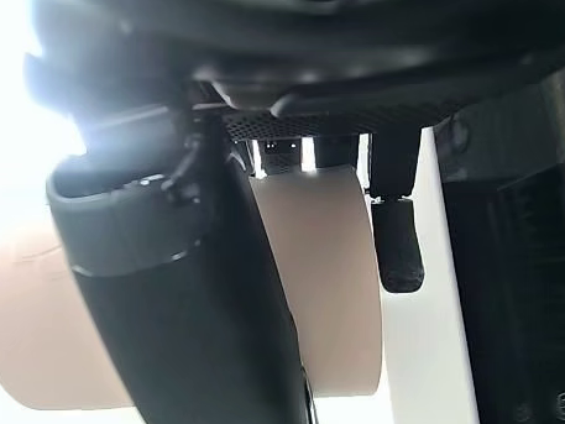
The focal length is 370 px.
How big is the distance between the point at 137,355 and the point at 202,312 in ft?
0.048

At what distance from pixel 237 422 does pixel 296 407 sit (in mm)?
14

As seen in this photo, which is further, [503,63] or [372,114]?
[372,114]

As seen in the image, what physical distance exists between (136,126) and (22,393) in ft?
0.332

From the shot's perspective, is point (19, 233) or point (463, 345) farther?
point (463, 345)

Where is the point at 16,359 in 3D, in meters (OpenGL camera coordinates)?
(-0.079, -0.044, -0.107)

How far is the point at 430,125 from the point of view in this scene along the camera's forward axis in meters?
0.086

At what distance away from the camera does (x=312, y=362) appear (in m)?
0.098

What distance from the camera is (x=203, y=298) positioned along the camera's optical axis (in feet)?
0.202

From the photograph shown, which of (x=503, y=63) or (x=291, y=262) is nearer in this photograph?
(x=503, y=63)

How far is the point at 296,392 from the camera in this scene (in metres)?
0.079

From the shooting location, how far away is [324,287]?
99 mm

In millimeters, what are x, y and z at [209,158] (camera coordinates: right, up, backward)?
(-12, 9, -62)

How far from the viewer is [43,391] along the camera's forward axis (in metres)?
0.109

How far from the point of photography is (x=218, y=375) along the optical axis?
67 millimetres

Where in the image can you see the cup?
(329,286)

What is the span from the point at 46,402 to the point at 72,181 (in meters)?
0.090

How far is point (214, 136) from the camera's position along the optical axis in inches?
2.52
